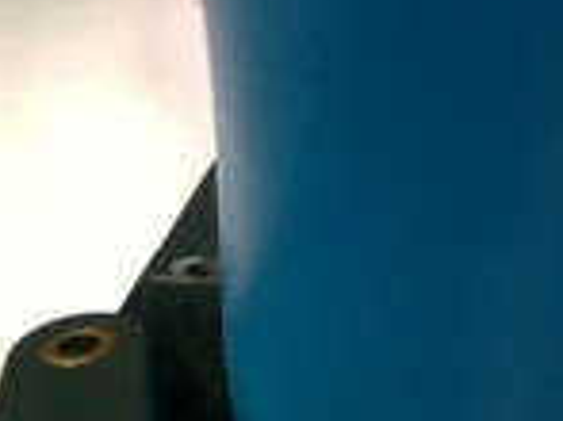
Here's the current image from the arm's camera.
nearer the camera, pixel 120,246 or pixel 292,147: pixel 292,147
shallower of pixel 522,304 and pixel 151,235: pixel 522,304
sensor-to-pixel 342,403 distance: 6.4 cm
